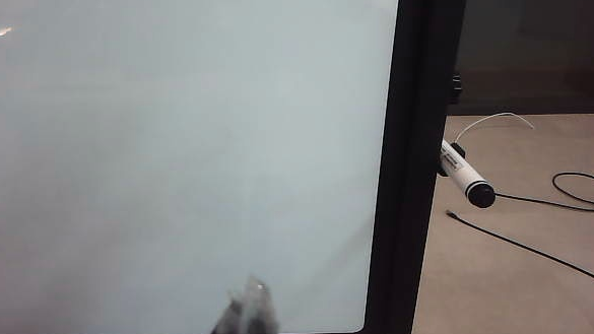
Does the TCP fall short of the pen seen at (465, 175) after 30 centimetres along its heading? Yes or no?
no
Is the pen seen at (465, 175) on the left or right of the gripper as seen in the photo?
My answer: right.
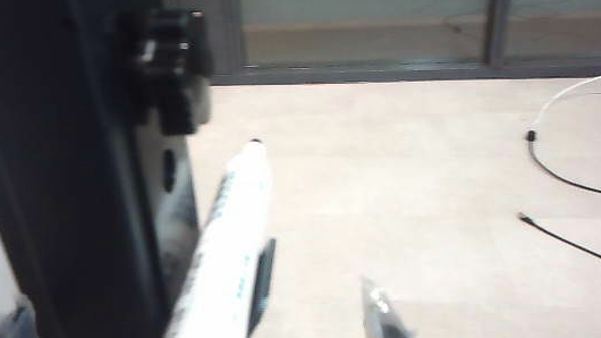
Does the TCP fall short of the small black knob seen at (164, 61) after 3 centimetres along its heading? Yes or no?
no
Is the dark vertical frame post seen at (47, 124) on the left or right of the gripper as seen in the photo?
My answer: left.
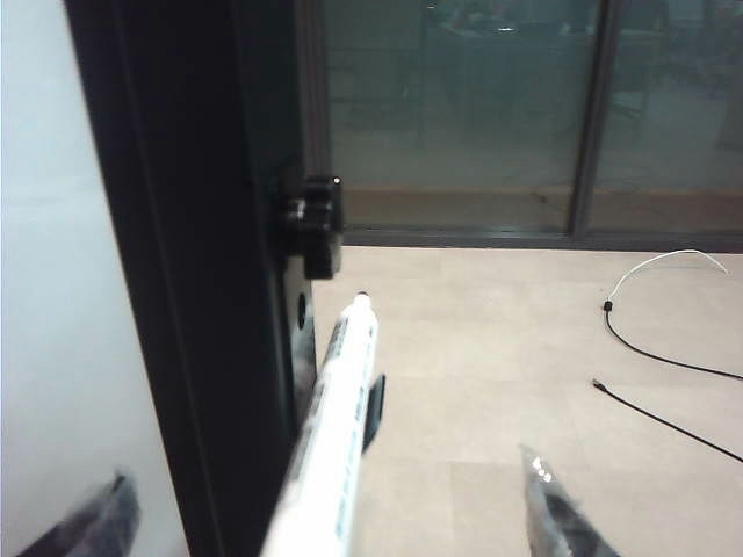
Does the TCP fall short of the black knob seen at (311, 222) after 5.4 centimetres along its heading? Yes or no?
no
